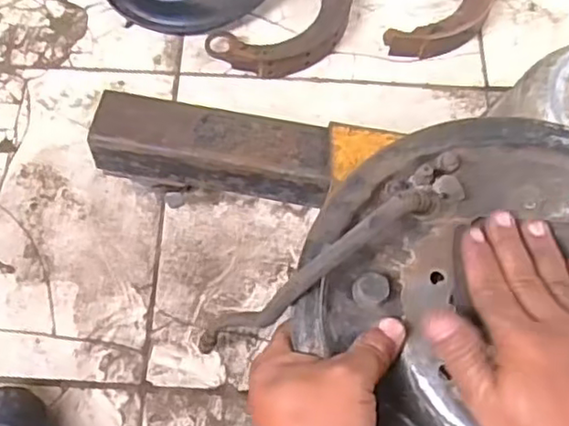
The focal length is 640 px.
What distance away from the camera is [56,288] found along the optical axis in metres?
0.70

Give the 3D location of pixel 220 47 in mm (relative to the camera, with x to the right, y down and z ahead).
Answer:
(-82, -213, 818)

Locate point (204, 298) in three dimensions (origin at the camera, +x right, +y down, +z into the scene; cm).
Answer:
(-8.9, 9.5, 70.7)

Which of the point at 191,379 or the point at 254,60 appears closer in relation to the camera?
the point at 191,379

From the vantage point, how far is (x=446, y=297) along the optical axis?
404 millimetres

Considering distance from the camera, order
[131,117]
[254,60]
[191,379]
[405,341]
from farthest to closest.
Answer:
[254,60] > [191,379] > [131,117] > [405,341]

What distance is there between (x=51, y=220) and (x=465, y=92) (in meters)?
0.54

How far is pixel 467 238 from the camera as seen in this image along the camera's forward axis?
0.41 m

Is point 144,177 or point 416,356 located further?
point 144,177

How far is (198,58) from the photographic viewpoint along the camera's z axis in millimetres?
833

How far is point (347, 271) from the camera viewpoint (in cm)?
40.6

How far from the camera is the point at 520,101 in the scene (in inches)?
28.50

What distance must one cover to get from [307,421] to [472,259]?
0.14m

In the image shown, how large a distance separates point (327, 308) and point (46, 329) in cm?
40.6

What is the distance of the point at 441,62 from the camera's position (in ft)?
2.83

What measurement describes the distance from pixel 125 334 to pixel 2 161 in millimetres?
268

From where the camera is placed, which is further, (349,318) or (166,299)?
(166,299)

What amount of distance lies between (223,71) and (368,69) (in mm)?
191

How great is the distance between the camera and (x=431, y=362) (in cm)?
39.1

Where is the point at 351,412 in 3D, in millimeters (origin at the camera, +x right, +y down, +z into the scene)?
(35, 105, 344)

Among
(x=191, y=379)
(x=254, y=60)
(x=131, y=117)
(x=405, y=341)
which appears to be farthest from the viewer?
(x=254, y=60)

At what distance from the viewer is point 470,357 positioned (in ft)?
1.17

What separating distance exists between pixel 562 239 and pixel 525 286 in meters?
0.05
